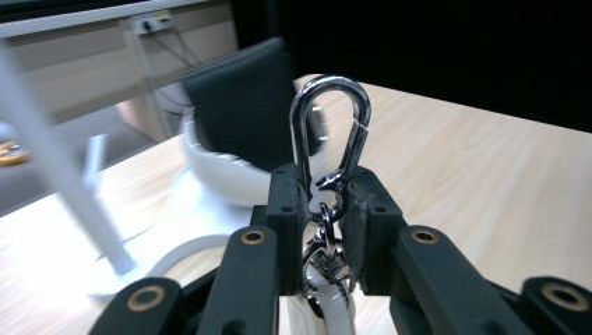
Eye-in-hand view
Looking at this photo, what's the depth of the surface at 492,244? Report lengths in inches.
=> roughly 10.1in
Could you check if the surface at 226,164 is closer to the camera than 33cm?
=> yes
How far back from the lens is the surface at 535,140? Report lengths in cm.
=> roughly 38.1cm
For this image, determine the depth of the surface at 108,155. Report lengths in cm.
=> roughly 164.3cm
